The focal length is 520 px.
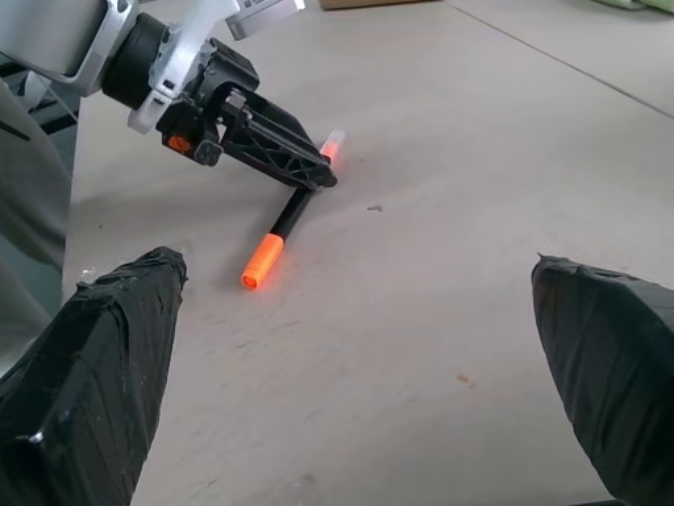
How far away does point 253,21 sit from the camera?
0.265 meters

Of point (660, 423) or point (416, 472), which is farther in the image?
point (416, 472)

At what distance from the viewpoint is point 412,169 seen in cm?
31.8

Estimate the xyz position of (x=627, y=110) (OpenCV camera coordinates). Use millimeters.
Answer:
(190, -94, 347)

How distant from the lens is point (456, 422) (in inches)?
7.56

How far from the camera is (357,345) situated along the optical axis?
0.727 feet

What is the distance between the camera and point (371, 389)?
20.5 cm

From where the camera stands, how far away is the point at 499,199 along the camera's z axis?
0.946ft

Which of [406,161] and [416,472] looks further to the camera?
[406,161]

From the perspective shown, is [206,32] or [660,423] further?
[206,32]

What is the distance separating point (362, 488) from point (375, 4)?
0.534 m

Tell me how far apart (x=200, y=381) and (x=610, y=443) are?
0.167m

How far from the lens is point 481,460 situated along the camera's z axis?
18.0 cm

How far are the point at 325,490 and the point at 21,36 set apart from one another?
0.224 m

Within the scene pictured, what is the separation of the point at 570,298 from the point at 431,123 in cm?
28.9

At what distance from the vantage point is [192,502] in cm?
17.5

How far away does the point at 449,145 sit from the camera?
0.335 m

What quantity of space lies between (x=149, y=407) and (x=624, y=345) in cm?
7.0

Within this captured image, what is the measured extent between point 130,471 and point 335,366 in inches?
5.67

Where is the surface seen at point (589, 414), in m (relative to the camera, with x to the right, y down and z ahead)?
(0.039, 0.025, 0.083)

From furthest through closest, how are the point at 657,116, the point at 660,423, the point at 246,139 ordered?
the point at 657,116
the point at 246,139
the point at 660,423

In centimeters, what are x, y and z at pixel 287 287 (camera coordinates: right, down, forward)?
(-2.4, 1.7, 24.9)

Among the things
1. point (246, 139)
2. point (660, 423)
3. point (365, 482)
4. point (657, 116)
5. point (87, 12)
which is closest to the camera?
point (660, 423)
